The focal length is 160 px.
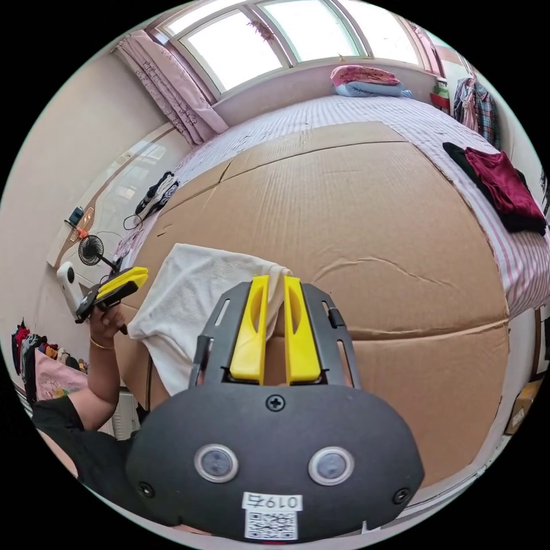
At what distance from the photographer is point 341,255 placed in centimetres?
29.4

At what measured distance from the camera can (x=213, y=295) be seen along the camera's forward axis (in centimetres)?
34.9

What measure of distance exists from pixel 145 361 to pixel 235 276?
44.7 cm

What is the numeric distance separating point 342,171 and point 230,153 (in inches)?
45.88

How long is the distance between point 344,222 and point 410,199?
0.613ft

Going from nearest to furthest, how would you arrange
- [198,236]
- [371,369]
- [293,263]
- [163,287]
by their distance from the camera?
[371,369] → [293,263] → [163,287] → [198,236]

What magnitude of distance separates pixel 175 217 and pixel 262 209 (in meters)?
0.651

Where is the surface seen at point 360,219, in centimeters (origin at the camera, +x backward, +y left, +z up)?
(-30.9, -18.2, 13.3)

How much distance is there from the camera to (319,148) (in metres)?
0.504

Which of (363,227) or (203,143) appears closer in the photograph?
(363,227)

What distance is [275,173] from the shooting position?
1.723 ft

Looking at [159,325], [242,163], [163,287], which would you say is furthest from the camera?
[242,163]

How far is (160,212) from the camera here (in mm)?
1113

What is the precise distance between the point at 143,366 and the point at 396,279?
2.410 ft

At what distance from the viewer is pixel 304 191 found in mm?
416

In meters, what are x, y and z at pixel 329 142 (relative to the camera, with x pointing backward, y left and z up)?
(-0.499, -0.219, 0.568)

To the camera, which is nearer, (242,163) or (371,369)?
(371,369)

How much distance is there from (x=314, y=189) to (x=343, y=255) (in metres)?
0.239

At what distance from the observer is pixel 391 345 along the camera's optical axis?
200 millimetres

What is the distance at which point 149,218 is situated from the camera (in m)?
1.171

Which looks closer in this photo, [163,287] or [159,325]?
[159,325]

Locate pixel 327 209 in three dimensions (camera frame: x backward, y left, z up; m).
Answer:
(-0.355, -0.122, 0.170)

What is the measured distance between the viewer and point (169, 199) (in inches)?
42.75
